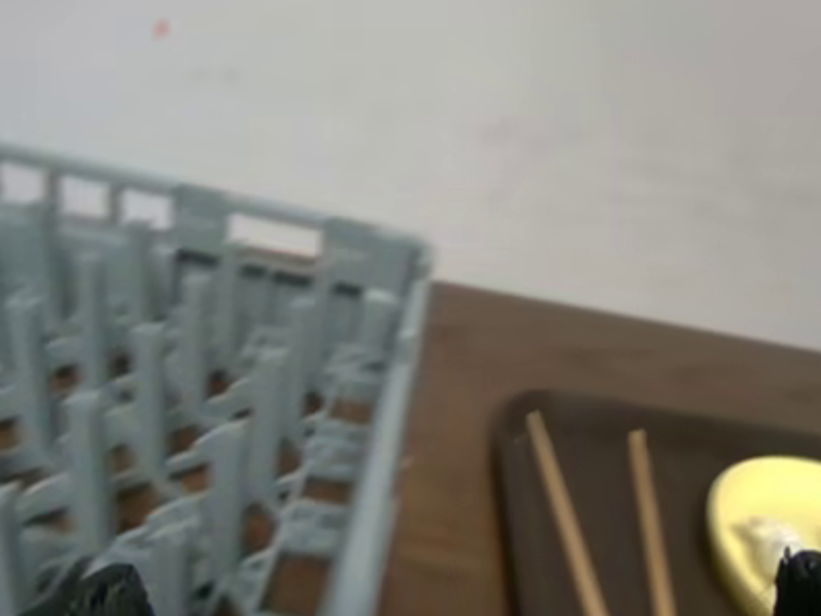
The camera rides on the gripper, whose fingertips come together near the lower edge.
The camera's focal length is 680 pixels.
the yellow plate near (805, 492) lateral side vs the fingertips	right
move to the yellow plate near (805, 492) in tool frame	right 228 mm, down 196 mm, forward 279 mm
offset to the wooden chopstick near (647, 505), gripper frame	right 116 mm, down 181 mm, forward 248 mm
